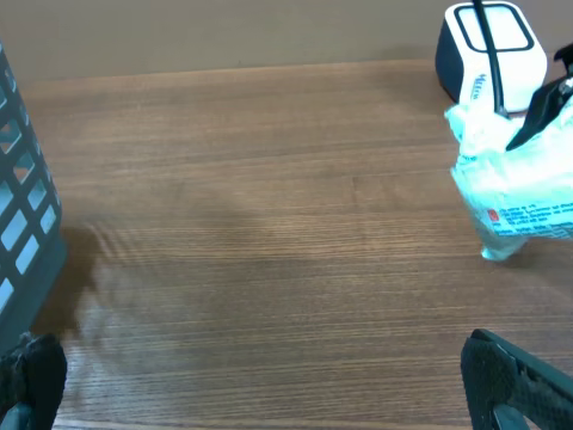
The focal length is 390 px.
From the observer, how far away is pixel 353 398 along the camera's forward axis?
0.227 meters

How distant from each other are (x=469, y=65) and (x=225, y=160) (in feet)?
0.931

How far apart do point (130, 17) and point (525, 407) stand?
2.019 ft

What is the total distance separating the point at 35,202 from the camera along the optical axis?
0.834 ft

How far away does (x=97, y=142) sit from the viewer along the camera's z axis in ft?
1.461

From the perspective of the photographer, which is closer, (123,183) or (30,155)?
(30,155)

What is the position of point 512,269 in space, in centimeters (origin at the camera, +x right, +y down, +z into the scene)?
(16.7, 4.0, 29.3)

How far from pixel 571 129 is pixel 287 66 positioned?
19.23 inches

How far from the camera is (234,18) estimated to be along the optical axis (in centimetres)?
53.9

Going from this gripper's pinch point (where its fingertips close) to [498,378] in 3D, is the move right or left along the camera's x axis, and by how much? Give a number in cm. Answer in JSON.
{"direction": "right", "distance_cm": 4.9}

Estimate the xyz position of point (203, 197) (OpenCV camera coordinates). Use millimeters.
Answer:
(-79, -16, 365)

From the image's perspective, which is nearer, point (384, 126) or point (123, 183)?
point (123, 183)

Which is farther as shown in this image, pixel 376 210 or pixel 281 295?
pixel 376 210

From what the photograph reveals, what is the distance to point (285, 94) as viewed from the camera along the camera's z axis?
51.3cm

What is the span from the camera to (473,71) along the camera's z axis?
42.7 centimetres

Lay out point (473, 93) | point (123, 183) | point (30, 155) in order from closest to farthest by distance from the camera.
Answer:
1. point (30, 155)
2. point (123, 183)
3. point (473, 93)

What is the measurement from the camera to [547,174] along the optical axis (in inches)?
5.88

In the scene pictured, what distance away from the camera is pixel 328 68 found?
0.567 meters

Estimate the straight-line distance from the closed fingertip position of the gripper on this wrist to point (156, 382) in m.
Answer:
0.173

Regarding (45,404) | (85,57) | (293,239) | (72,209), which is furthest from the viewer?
(85,57)

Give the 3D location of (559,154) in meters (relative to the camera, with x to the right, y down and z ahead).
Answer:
(0.100, -0.022, 0.146)

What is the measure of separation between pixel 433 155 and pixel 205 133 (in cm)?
25.1

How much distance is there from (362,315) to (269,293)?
0.067 m

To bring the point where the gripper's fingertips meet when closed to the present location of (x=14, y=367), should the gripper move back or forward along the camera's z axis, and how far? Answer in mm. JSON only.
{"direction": "back", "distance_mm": 21}

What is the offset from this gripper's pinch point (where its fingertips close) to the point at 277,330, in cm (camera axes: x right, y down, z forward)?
(0.0, 4.4, 16.5)

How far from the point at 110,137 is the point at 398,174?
33.0cm

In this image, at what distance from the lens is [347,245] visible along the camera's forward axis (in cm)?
31.5
